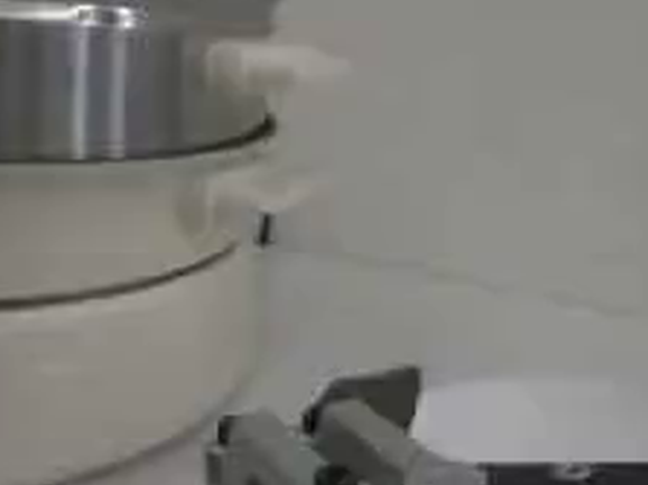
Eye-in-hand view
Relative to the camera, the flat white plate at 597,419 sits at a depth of 50.9 centimetres.
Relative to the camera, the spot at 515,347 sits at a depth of 64.3 centimetres.
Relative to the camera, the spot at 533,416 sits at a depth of 50.9 centimetres.
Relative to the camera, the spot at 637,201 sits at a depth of 70.4 centimetres.
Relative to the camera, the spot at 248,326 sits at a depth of 55.1 centimetres.
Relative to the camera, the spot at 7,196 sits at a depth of 41.4 centimetres.
